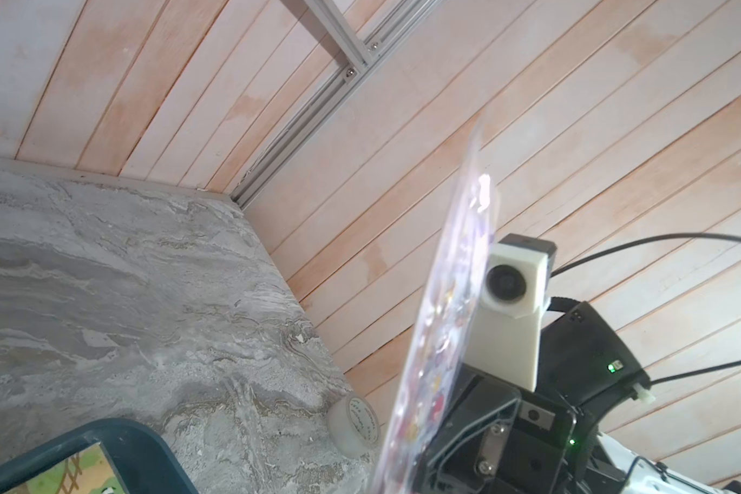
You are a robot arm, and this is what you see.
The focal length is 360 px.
Operator: Am I right that the tape roll is wider than 20 centimetres? Format: JSON
Robot: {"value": false}
